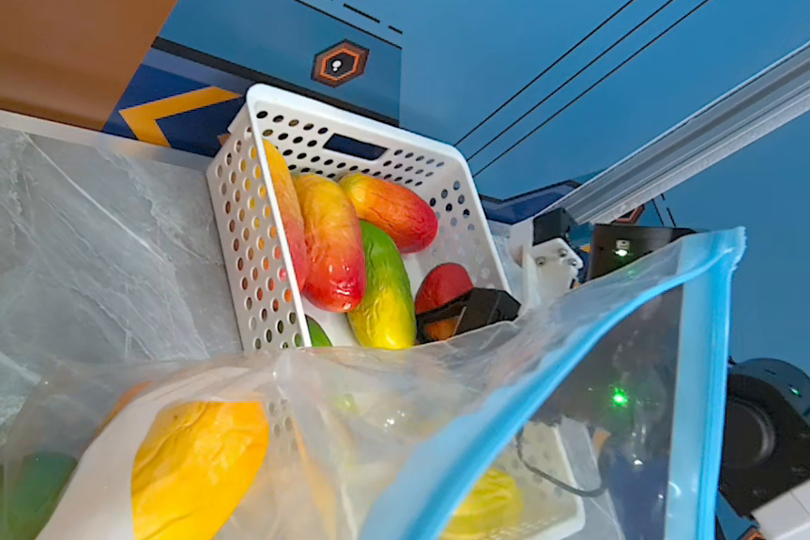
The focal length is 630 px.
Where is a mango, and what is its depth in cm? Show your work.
Pixel: (389, 204)
Opposite edges: (349, 174), (432, 242)
Apparent size = √((432 - 349)² + (242 - 174)²) = 107 px
True size ≈ 10.4 cm
Depth = focal length × true size / apparent size = 630 × 10.4 / 107 = 61.2 cm
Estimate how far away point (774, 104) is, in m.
0.655
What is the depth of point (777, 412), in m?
0.334
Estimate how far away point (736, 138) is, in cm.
68.8
